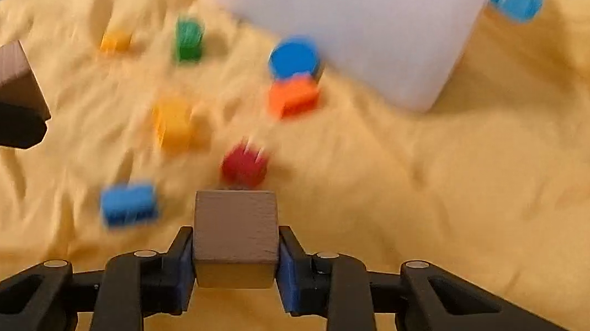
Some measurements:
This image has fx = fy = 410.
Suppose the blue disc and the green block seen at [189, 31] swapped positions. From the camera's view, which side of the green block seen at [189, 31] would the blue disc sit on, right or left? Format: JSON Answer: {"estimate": "left"}
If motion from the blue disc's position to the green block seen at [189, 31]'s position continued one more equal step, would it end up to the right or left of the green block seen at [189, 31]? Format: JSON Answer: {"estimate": "left"}
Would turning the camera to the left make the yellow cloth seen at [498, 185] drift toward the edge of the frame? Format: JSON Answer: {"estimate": "yes"}
